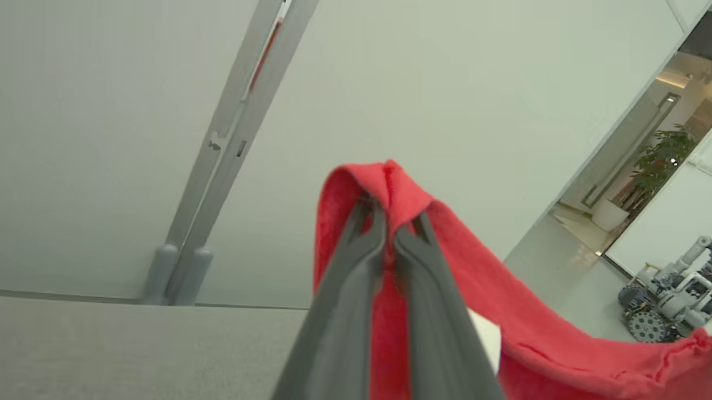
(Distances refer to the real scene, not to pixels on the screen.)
From point (262, 83) to point (419, 58) it is 12 inches.
The camera's distance to point (608, 35) comes out to 31 inches.
Point (259, 168) sits 27 inches from the camera.
Between point (608, 35) and point (648, 126), the distance is 163 inches.
The Euclidean distance from point (106, 200) to point (419, 258) measures 28 inches.
Point (419, 258) lies at roughly 3 inches from the camera.
Comparing how far point (419, 58) and point (648, 126) are from the camera, the nearer is point (419, 58).
